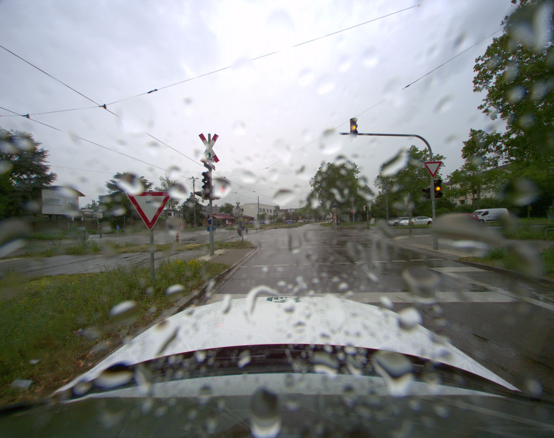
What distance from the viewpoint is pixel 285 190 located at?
35961 millimetres

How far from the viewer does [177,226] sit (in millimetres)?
46442

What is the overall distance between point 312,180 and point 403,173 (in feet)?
71.6

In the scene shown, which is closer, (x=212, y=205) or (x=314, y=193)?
(x=212, y=205)

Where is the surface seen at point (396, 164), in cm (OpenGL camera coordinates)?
(559, 256, -1004)

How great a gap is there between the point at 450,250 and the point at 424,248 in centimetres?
102

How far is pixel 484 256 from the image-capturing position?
22.4 ft

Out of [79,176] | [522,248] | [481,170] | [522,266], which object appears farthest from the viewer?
[481,170]

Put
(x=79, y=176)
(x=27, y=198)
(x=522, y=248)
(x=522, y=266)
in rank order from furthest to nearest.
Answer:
(x=27, y=198), (x=522, y=248), (x=522, y=266), (x=79, y=176)

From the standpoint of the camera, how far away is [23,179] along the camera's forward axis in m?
36.9

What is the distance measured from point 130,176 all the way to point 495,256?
3477 inches

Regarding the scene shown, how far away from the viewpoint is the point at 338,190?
49.0m

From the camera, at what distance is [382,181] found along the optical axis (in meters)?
40.1

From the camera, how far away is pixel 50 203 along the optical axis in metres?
40.5

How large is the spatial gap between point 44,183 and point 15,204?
5.89m

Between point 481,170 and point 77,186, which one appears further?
point 481,170

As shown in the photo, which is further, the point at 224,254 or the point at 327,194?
the point at 327,194

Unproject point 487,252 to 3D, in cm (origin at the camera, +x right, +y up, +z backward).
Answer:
(673, -113, -675)

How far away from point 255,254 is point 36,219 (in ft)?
179

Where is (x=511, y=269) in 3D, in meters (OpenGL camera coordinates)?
(6.08, -1.34, -5.46)

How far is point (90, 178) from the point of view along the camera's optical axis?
3609 mm

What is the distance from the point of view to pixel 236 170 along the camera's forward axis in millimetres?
9393

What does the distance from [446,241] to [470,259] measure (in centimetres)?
527
